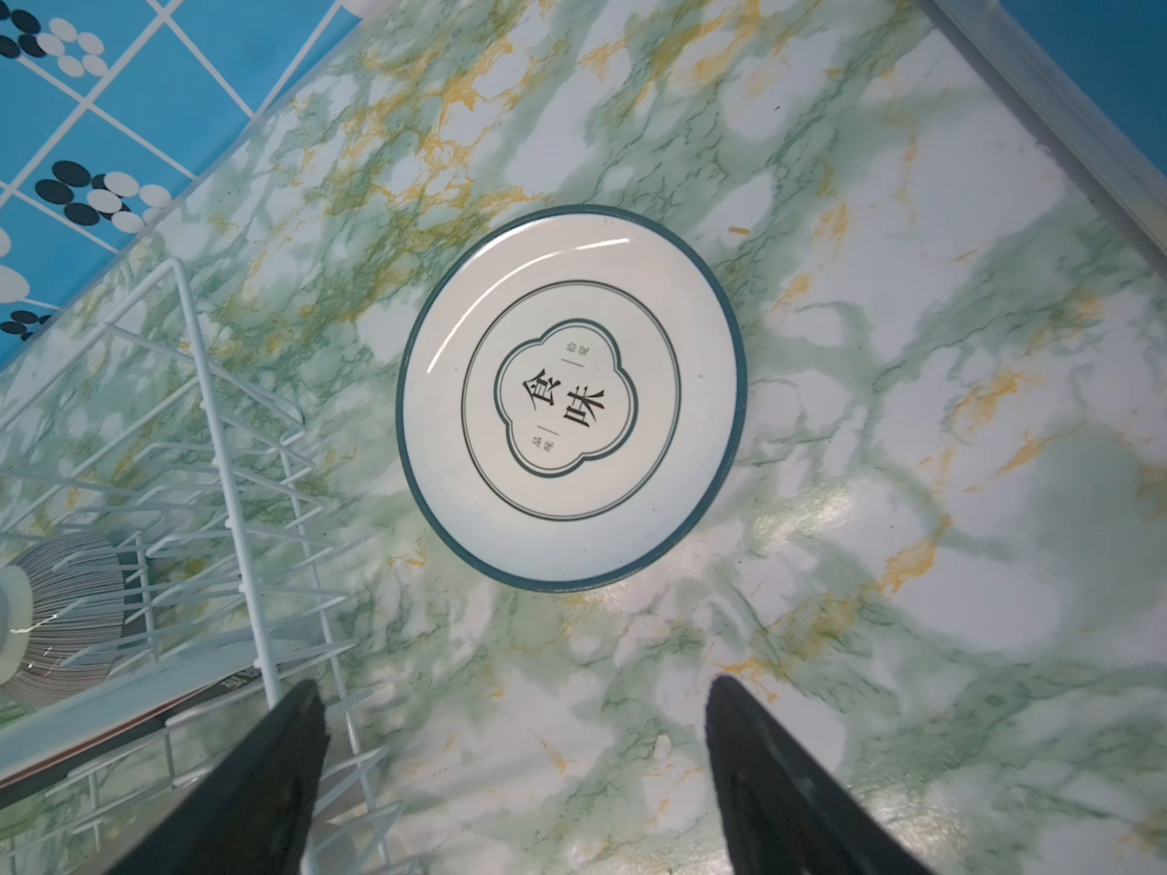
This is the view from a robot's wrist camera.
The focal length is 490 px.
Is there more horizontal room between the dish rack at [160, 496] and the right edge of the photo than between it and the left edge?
yes
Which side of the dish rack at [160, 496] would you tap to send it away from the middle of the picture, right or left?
right
